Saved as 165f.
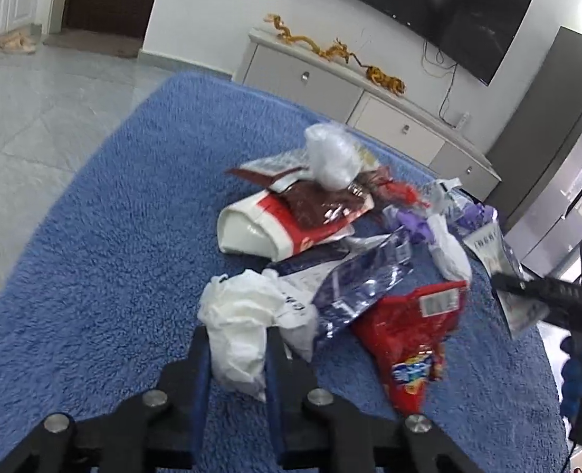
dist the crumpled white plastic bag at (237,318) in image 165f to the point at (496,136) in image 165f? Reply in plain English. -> Estimated: 2.585 m.
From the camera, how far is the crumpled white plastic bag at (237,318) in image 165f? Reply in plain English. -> Its depth is about 0.119 m.
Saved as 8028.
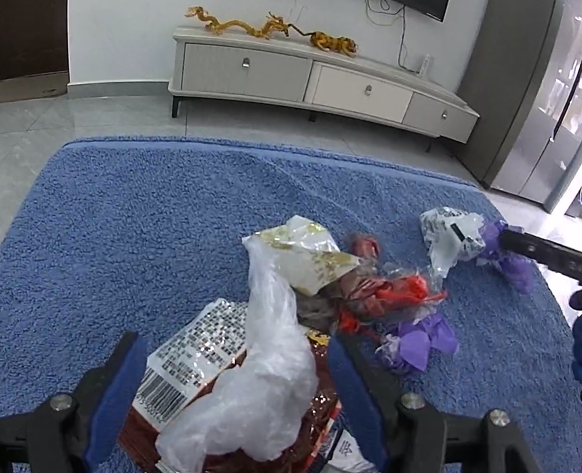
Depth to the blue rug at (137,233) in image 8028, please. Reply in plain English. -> 0.219 m, roughly.
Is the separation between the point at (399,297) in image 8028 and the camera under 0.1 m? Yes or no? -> no
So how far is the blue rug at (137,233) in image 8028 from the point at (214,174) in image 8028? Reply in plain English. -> It comes to 0.103 m.
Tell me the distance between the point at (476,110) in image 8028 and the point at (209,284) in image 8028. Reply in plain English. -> I get 2.248 m.
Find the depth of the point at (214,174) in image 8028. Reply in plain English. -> 0.295 m or so.
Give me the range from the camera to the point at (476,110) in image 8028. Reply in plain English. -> The camera is 1.799 m from the point at (476,110) in image 8028.
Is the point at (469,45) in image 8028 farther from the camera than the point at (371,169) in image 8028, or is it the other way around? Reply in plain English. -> Probably the point at (469,45) in image 8028.
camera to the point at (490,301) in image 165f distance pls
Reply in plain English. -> Somewhere near 0.351 m.
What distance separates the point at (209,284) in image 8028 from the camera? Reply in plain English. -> I'd estimate 0.207 m.
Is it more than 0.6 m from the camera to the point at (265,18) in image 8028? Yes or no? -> yes
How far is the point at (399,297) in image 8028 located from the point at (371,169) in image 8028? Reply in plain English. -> It's about 0.231 m.
